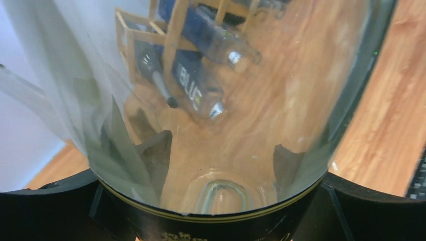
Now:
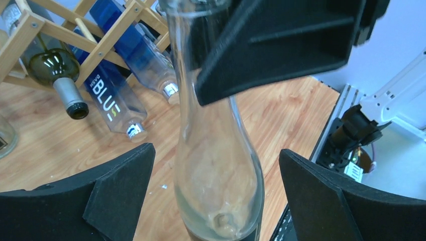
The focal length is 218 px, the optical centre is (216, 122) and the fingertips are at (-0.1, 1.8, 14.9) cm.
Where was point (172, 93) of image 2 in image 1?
[236, 61]
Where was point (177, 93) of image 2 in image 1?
[241, 58]
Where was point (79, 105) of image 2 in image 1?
[170, 100]
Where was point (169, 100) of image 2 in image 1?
[235, 69]
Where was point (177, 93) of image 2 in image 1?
[241, 58]
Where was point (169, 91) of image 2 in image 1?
[232, 59]
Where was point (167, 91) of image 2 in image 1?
[231, 61]
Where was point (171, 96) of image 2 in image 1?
[236, 64]
